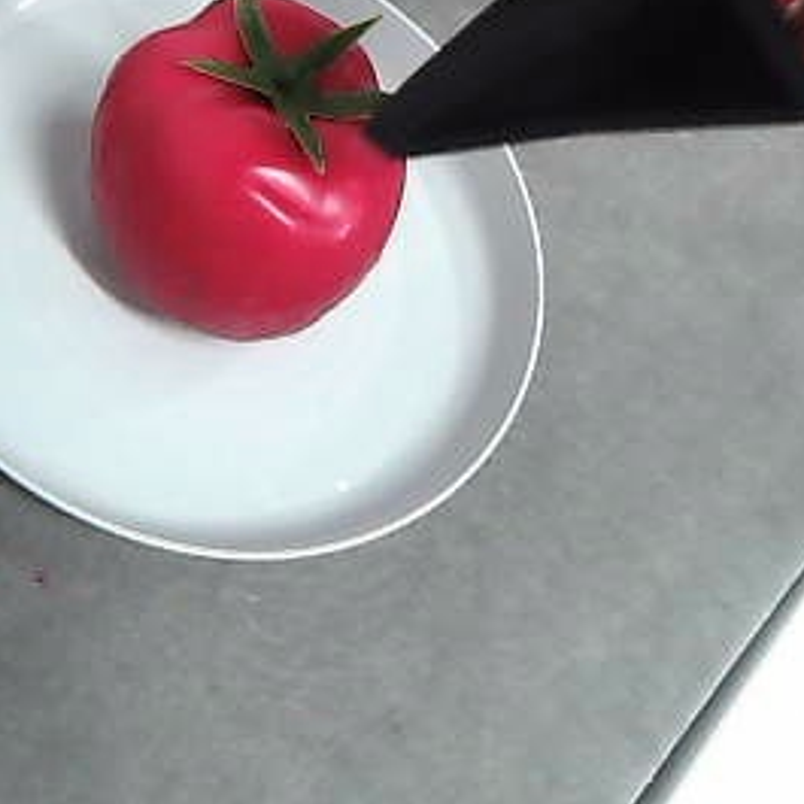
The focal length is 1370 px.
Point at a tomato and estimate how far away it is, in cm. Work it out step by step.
Pixel: (229, 192)
Opposite edges: (182, 320), (312, 6)
Apparent size = sqrt((312 - 182)**2 + (320 - 6)**2) = 340 px
Actual size ~ 8.2 cm
Distance from the camera = focal length * actual size / apparent size = 1370 * 8.2 / 340 = 33.0 cm
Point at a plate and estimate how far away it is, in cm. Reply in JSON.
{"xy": [65, 389], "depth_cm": 34.2}
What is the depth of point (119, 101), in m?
0.32
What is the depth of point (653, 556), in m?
0.40
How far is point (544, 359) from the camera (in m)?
0.41
